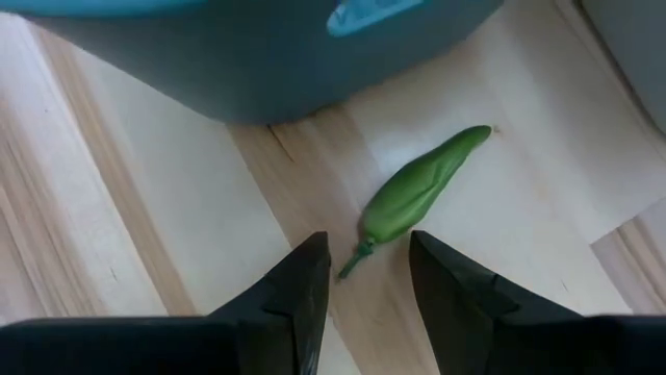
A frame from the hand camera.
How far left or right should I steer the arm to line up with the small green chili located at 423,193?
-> Right by 16 millimetres.
